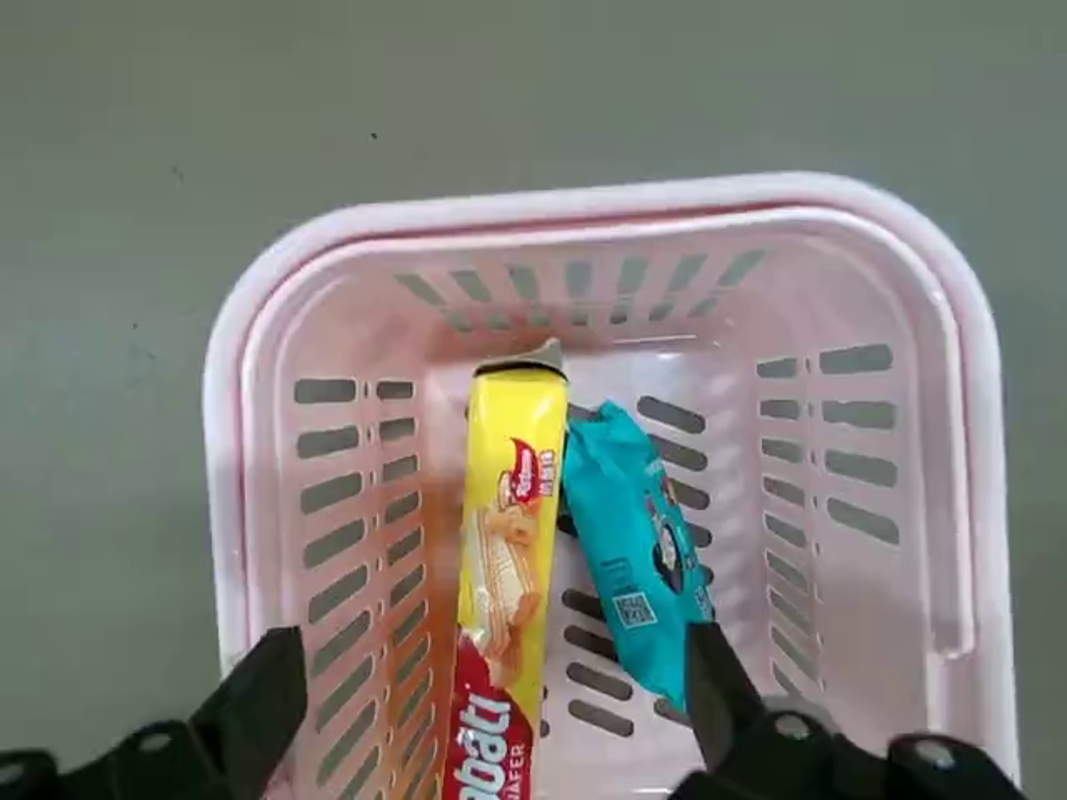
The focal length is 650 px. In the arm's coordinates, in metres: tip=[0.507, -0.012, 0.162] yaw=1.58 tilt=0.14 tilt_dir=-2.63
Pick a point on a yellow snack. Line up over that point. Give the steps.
Yellow snack: pixel (502, 575)
Going straight down, the gripper lands at: (523, 566)
Error right in the image ≈ -0.007 m
Error up in the image ≈ -0.003 m
Image right, in the arm's axes = (cos(yaw), sin(yaw)) = (cos(1.58), sin(1.58)) = (-0.009, 1.000)
Image up, in the arm's axes = (-sin(yaw), cos(yaw)) = (-1.000, -0.009)
Move = error right × image right + error up × image up = -0.007 × (-0.009, 1.000) + (-0.003) × (-1.000, -0.009) = (0.003, -0.007) m
Target = tip + move = (0.507, -0.012) + (0.003, -0.007) = (0.510, -0.019) m
Length of the move = √(0.003² + (-0.007)²) = 0.008 m
Lined up before the move (within 0.02 m)? 0.008 < 0.02, so yes
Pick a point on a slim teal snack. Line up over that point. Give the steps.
Slim teal snack: pixel (644, 557)
Going straight down, the gripper lands at: (523, 566)
Error right in the image ≈ 0.045 m
Error up in the image ≈ -0.007 m
Image right, in the arm's axes = (cos(yaw), sin(yaw)) = (cos(1.58), sin(1.58)) = (-0.009, 1.000)
Image up, in the arm's axes = (-sin(yaw), cos(yaw)) = (-1.000, -0.009)
Move = error right × image right + error up × image up = 0.045 × (-0.009, 1.000) + (-0.007) × (-1.000, -0.009) = (0.007, 0.045) m
Target = tip + move = (0.507, -0.012) + (0.007, 0.045) = (0.514, 0.033) m
Length of the move = √(0.007² + 0.045²) = 0.046 m
Lined up before the move (within 0.02 m)? 0.046 ≥ 0.02, so no
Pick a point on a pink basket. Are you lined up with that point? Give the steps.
Pink basket: pixel (589, 200)
Going straight down, the gripper lands at: (523, 566)
Error right in the image ≈ 0.022 m
Error up in the image ≈ 0.104 m
Image right, in the arm's axes = (cos(yaw), sin(yaw)) = (cos(1.58), sin(1.58)) = (-0.009, 1.000)
Image up, in the arm's axes = (-sin(yaw), cos(yaw)) = (-1.000, -0.009)
Move = error right × image right + error up × image up = 0.022 × (-0.009, 1.000) + 0.104 × (-1.000, -0.009) = (-0.104, 0.021) m
Target = tip + move = (0.507, -0.012) + (-0.104, 0.021) = (0.403, 0.009) m
Length of the move = √((-0.104)² + 0.021²) = 0.106 m
Lined up (within 0.02 m)? 0.106 ≥ 0.02, so no
